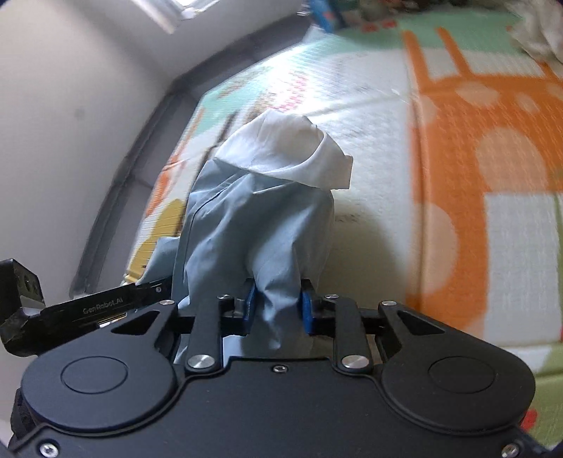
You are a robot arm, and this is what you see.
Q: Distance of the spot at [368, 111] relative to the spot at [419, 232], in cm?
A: 17.6
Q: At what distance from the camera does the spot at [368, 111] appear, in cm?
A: 29.3
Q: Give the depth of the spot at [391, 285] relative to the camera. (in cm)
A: 19.4
